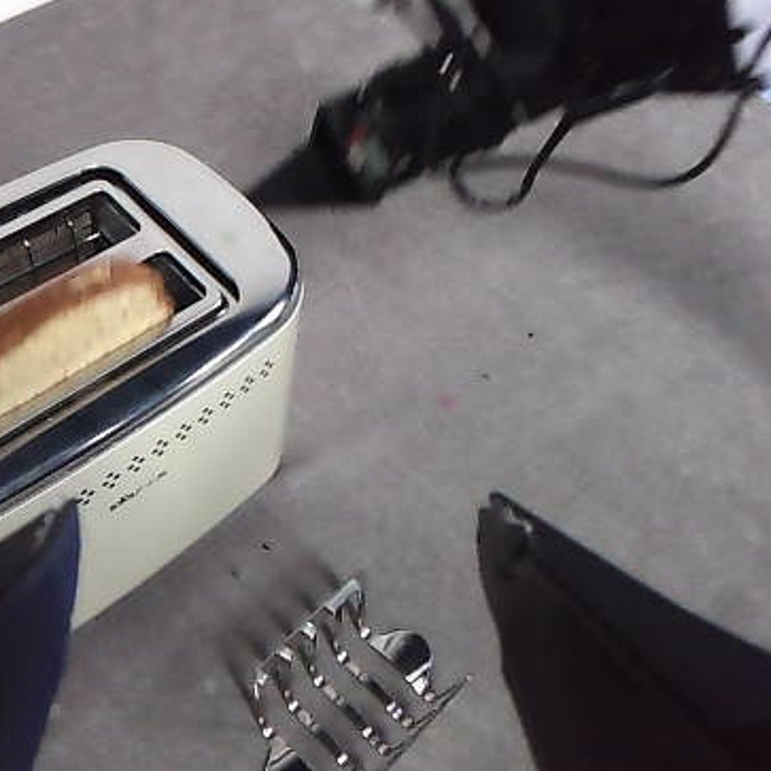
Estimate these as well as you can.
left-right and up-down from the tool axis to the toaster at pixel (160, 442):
left by 5 centimetres, down by 13 centimetres
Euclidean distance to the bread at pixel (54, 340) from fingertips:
28 centimetres
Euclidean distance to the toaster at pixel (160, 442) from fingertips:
31 centimetres
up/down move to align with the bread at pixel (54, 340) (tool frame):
down by 7 centimetres
